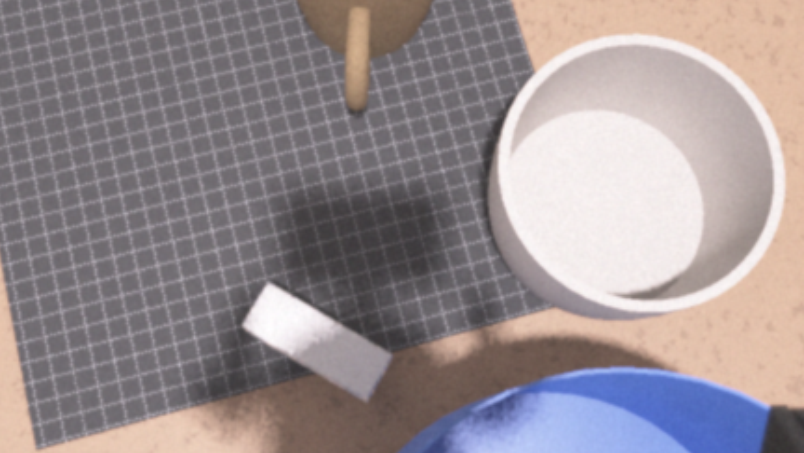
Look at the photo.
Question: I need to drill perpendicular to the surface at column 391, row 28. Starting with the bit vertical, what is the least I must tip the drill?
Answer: 86°.

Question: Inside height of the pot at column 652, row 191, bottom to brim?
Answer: 6.9 cm.

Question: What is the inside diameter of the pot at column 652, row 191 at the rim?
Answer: 10.8 cm.

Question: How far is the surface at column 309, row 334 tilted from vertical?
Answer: 90°.

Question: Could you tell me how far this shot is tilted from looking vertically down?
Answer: 12°.

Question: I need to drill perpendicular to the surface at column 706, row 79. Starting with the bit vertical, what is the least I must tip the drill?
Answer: 89°.

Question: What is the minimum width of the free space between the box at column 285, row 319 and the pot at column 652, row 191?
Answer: 6.6 cm.

